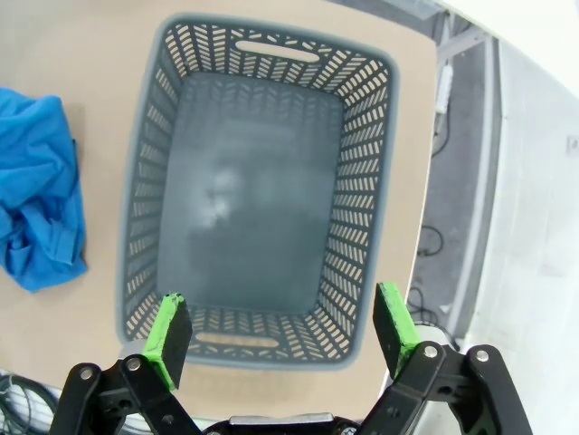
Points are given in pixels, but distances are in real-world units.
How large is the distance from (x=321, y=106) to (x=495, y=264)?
1.587 m

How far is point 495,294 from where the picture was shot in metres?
1.505

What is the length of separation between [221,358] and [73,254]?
0.749ft

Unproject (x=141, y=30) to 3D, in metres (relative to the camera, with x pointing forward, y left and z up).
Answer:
(0.354, 0.203, 0.258)

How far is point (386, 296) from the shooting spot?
4.75 inches

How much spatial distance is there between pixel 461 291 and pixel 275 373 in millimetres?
1501

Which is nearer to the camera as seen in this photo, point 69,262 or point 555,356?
point 69,262

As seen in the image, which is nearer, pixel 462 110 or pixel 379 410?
pixel 379 410

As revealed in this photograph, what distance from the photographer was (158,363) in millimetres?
98

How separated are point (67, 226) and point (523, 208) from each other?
5.889 ft

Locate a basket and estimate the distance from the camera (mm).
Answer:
(370,163), 334 mm

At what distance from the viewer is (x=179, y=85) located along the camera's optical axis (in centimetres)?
36.1

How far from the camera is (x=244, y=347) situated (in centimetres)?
31.6

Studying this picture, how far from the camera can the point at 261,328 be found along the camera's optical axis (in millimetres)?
368

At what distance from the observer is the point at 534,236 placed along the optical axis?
1301 millimetres

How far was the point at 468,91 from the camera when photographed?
1517 mm

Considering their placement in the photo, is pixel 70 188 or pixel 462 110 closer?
pixel 70 188

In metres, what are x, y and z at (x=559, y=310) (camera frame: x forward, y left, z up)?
(1.083, -1.191, -0.389)
